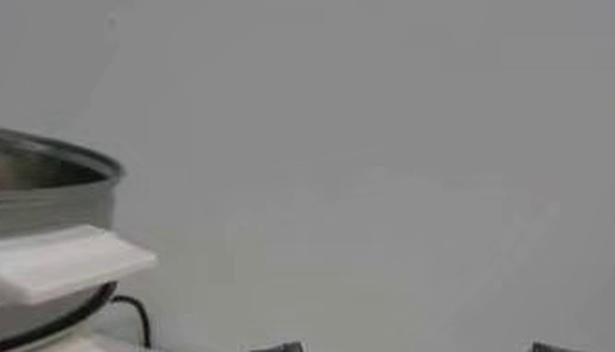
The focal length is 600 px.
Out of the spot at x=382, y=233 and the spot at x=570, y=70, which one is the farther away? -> spot at x=382, y=233
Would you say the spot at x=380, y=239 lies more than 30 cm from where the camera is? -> Yes.
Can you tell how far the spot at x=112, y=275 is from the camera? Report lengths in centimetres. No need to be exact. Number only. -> 29
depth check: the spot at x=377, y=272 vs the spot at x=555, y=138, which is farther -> spot at x=377, y=272
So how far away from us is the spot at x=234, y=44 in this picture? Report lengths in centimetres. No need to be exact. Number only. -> 60
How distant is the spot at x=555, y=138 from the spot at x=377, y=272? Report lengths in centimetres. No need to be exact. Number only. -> 20
